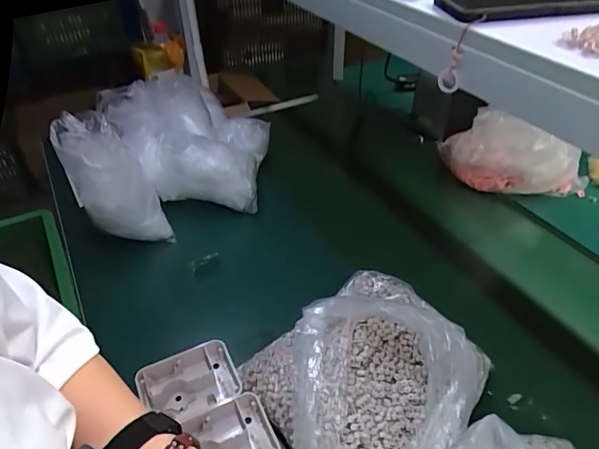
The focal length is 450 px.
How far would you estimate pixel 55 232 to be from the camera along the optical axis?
0.789 metres

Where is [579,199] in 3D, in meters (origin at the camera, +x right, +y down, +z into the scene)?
(0.596, -0.054, 0.968)

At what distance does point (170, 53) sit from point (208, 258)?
49.3 centimetres

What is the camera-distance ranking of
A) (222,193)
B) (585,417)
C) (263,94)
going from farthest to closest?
(263,94) > (222,193) > (585,417)

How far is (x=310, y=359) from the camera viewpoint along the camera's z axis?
21.65 inches

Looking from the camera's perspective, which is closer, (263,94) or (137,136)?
(137,136)

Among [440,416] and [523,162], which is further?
[523,162]

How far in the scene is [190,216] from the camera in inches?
34.86

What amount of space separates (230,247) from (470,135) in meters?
0.599

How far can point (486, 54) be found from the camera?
1.357ft

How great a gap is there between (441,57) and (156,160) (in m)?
0.561

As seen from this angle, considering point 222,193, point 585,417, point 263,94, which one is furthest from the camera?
point 263,94

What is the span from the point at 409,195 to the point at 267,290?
1.198ft

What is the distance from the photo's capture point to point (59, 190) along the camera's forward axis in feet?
3.149

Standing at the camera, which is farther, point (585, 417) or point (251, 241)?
point (251, 241)

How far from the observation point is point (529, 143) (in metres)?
0.856

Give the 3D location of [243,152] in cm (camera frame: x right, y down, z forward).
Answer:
(-11.3, -14.6, 91.9)

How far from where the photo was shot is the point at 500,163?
36.81 inches

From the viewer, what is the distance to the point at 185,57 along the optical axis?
1.040m

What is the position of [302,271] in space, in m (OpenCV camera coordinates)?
(0.006, 0.085, 0.827)

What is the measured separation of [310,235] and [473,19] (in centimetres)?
47.6

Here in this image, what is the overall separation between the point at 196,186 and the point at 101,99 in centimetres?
37.7

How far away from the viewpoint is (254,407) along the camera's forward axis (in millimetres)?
596
